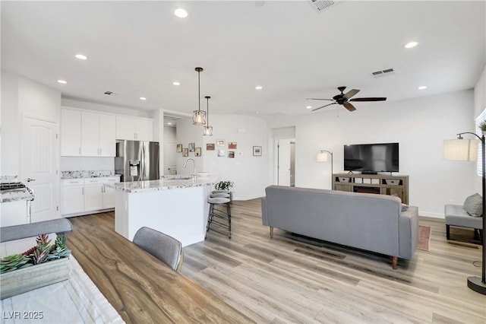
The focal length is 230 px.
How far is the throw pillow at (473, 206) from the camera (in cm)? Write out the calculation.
Opposite edges: (475, 193), (475, 217)
True size ~ 36.7 cm
Apparent size = 217 - 193 = 24 px
Distance from the camera = focal length * true size / apparent size = 230 * 36.7 / 24 = 351.7 cm
